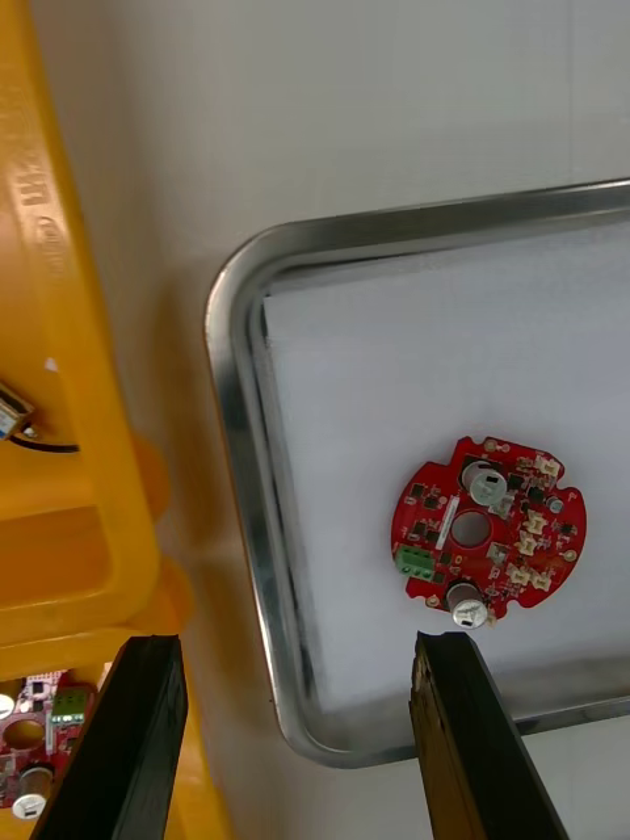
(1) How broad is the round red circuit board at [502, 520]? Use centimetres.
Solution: About 9.2 centimeters across.
